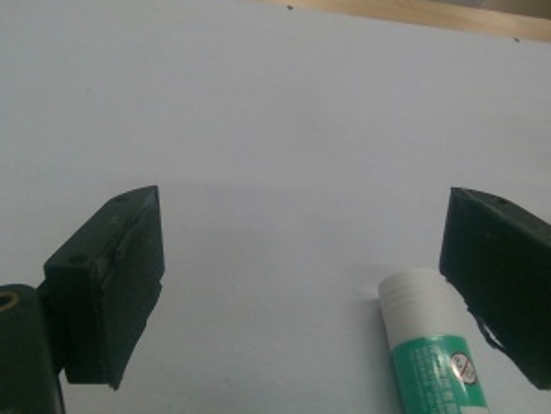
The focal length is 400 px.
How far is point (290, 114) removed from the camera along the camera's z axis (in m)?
0.235

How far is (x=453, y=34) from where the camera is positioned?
34.0 centimetres

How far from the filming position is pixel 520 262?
0.081 m

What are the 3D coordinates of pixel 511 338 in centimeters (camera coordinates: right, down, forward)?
(4.8, 2.7, 8.4)

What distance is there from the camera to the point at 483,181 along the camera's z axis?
0.754 ft

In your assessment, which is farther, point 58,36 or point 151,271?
point 58,36

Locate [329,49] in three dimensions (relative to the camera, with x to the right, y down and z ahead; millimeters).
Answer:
(38, -113, 288)

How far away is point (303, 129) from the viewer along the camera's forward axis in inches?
9.00

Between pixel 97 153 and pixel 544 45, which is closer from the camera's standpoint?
pixel 97 153

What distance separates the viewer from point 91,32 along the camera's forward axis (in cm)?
24.8

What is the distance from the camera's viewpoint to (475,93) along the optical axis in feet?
0.944

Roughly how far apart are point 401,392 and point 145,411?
0.085m

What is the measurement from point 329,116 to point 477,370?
0.494 ft

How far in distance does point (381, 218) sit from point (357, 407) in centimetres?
8.9

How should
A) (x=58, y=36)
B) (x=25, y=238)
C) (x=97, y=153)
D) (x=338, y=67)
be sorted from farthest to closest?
(x=338, y=67)
(x=58, y=36)
(x=97, y=153)
(x=25, y=238)

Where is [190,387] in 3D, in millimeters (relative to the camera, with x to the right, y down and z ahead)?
(-29, 61, 134)

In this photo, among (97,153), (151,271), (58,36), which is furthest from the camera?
(58,36)

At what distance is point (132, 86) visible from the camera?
22.4 cm

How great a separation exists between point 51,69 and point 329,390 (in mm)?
217

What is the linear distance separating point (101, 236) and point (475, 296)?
82mm

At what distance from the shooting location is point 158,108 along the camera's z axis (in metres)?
0.217
